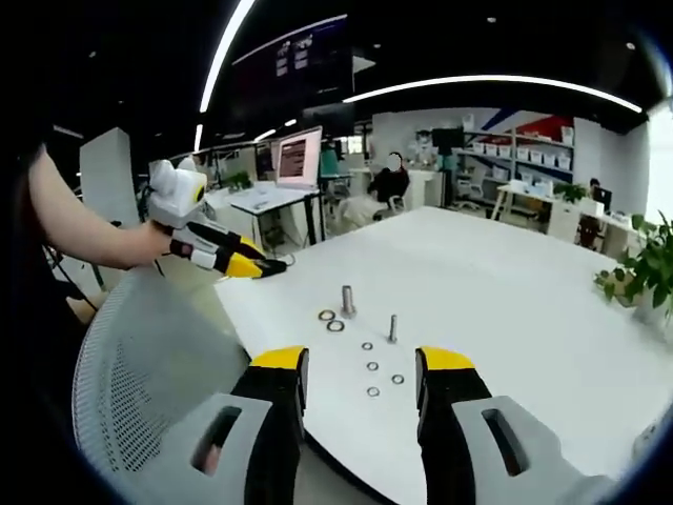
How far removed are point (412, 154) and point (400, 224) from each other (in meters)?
4.953

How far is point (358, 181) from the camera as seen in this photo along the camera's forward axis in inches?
158.41

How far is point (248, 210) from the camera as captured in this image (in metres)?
0.665

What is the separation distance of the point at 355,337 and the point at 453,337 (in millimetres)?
177

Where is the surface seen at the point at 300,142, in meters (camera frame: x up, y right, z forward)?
(0.443, -0.216, 0.810)

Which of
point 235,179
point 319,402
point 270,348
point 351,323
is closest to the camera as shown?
point 319,402

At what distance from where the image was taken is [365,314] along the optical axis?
0.433 meters

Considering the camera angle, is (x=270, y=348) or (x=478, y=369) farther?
(x=270, y=348)

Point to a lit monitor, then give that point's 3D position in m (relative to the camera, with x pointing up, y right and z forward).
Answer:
[300, 156], at (0.383, -0.214, 0.820)

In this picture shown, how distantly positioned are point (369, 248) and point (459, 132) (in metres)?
3.900

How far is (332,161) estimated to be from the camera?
2.015 m

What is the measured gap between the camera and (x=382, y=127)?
17.701ft

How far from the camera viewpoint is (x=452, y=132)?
11.150 feet

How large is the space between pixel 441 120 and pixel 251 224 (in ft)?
16.495

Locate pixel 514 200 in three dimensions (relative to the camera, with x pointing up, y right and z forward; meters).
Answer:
(1.106, 3.492, 3.799)

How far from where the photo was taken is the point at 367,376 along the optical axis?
295 mm

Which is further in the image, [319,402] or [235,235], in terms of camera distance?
[235,235]

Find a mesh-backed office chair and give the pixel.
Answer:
(137,358)

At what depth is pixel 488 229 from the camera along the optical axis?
34.04 inches
